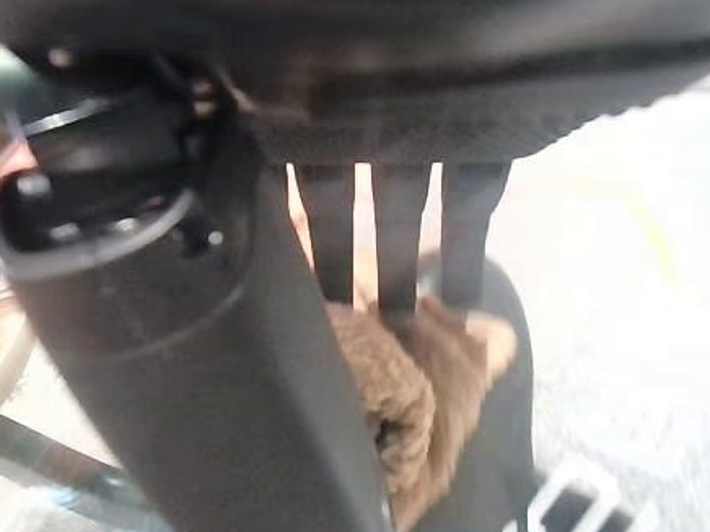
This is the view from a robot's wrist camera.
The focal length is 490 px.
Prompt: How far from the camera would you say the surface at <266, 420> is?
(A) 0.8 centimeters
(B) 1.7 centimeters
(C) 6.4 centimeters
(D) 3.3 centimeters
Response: (C)

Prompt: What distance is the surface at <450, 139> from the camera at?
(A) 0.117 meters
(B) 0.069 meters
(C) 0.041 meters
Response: (B)

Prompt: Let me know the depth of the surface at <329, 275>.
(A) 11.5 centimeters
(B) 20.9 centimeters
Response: (A)

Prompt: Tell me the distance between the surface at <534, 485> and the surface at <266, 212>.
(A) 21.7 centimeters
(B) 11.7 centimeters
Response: (B)

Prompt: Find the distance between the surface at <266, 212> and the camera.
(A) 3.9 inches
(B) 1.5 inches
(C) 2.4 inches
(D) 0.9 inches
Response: (C)

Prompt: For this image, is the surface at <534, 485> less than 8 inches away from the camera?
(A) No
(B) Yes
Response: (B)

